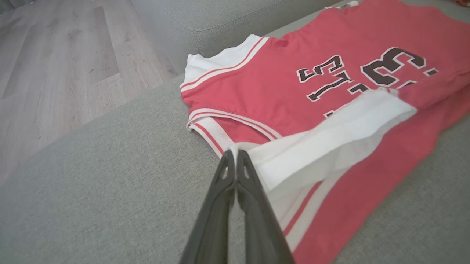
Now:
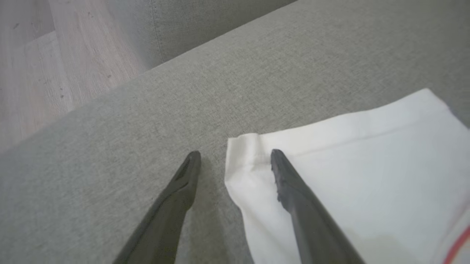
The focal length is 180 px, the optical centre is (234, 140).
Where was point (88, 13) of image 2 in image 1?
[143, 60]
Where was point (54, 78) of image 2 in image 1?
[118, 103]
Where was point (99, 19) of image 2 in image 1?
[151, 64]
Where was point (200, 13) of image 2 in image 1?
[225, 43]
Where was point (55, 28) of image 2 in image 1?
[119, 71]
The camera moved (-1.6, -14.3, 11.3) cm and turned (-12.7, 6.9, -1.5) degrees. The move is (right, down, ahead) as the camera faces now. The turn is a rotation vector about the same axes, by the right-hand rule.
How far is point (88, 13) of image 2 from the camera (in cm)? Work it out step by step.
Match in image 1: (143, 60)
Lens distortion: too large to triangulate
Depth ≈ 67.2 cm
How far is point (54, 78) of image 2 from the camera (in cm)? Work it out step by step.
Match in image 1: (118, 103)
Lens distortion: too large to triangulate
Depth ≈ 57.2 cm
